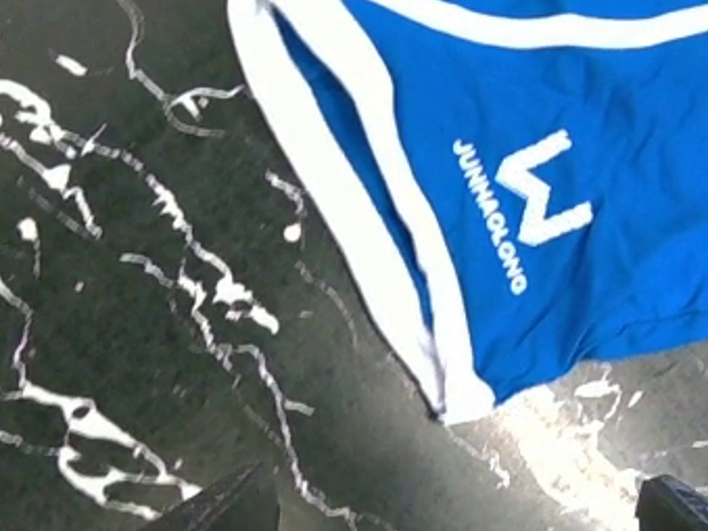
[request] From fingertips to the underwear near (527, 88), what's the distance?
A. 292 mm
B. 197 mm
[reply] B
